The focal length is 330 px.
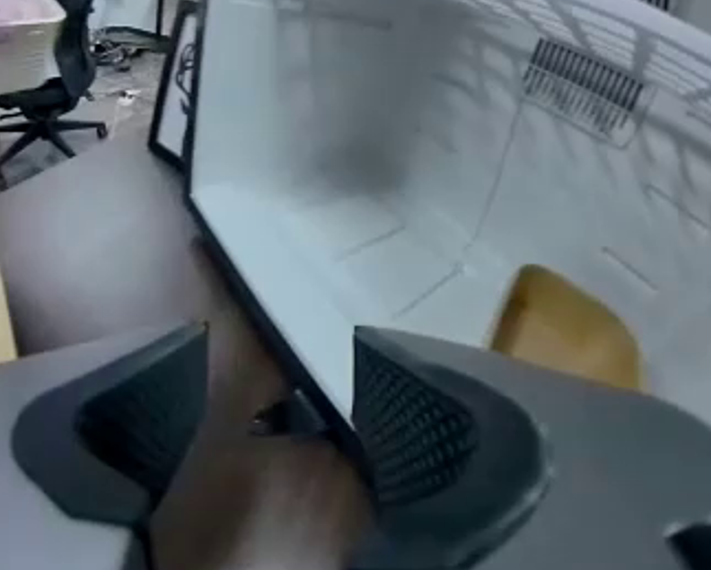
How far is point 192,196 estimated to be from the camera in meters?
0.265

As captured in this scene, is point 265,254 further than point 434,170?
No

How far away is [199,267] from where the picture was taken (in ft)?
0.935

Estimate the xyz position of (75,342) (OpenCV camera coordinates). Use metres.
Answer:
(-0.196, 0.057, 0.200)

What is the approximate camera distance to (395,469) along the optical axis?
3.88 inches

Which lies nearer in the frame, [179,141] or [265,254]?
[265,254]

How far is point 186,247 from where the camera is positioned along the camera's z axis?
292 mm

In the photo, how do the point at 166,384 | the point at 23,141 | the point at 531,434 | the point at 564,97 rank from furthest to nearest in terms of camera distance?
the point at 23,141 > the point at 564,97 > the point at 166,384 > the point at 531,434

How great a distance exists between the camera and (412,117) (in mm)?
311

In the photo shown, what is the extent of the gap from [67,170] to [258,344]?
30.4 centimetres

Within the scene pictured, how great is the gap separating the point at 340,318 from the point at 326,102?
190mm

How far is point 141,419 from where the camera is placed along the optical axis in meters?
0.070

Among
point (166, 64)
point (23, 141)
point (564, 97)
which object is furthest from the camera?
point (23, 141)

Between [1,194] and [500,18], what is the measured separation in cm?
52.5

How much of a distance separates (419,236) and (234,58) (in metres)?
0.232

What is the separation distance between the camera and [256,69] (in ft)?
0.665

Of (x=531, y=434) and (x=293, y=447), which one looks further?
(x=293, y=447)

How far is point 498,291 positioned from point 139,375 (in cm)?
29.4

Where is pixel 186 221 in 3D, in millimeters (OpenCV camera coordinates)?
(-174, -59, 313)

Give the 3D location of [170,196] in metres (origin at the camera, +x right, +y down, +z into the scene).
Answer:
(-0.204, -0.088, 0.324)

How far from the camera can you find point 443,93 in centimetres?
28.1

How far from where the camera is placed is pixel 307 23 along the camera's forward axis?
0.647 feet

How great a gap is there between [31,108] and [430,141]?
152.6cm
